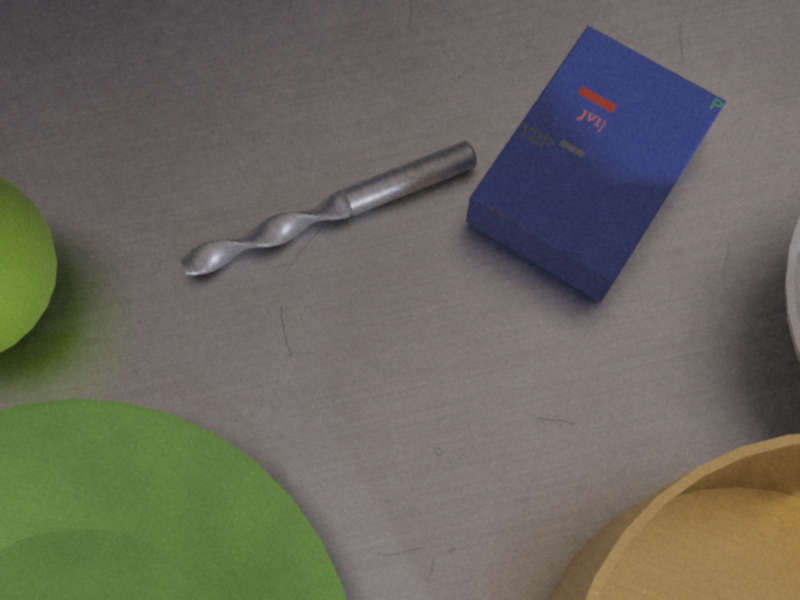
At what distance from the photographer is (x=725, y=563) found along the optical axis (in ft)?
1.194

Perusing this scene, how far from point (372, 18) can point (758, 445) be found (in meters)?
0.258

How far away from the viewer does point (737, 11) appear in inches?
17.36

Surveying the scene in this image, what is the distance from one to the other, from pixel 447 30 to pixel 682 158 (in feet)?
0.402

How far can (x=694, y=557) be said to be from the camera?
1.196ft

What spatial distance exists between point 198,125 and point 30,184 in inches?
2.97

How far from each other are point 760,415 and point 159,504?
23.6 cm

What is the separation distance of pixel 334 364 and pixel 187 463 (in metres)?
0.070

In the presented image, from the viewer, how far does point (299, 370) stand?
39.1 centimetres

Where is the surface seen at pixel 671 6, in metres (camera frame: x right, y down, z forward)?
(0.123, -0.133, 0.442)

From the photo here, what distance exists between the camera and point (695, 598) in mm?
360

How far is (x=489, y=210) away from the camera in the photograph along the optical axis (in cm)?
38.5

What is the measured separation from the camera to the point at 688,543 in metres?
0.366

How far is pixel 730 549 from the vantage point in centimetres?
36.5

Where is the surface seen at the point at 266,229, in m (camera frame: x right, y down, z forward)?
(-0.055, -0.029, 0.400)

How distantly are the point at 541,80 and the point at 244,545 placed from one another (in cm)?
23.4

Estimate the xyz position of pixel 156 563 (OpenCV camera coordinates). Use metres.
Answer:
(-0.091, 0.099, 0.364)

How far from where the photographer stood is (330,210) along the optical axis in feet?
1.317
